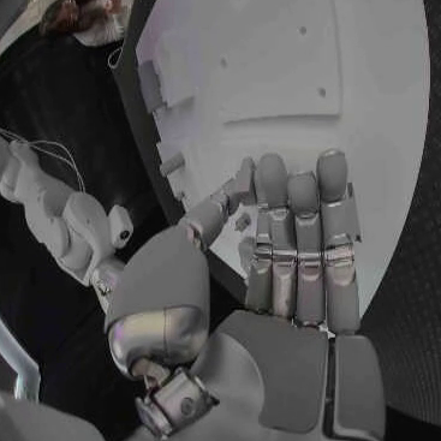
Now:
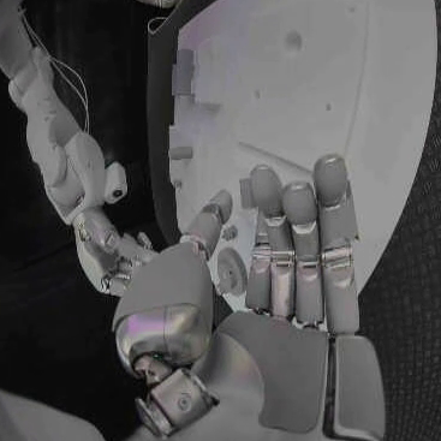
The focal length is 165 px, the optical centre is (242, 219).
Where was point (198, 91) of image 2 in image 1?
[168, 95]
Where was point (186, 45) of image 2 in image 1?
[145, 58]
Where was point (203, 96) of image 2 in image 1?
[174, 97]
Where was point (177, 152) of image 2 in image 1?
[169, 165]
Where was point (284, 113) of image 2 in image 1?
[257, 66]
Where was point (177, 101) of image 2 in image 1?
[155, 117]
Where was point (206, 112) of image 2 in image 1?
[183, 111]
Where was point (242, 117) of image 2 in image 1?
[217, 95]
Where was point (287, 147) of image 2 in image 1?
[273, 100]
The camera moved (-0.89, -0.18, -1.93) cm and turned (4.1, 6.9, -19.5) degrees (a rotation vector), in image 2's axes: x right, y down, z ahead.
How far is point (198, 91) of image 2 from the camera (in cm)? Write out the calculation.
Same point in image 1: (168, 95)
Lens distortion: too large to triangulate
Depth by eye ≈ 18.6 cm
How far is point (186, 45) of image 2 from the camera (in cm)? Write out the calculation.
Same point in image 1: (145, 58)
Lens distortion: too large to triangulate
Depth by eye ≈ 21.2 cm
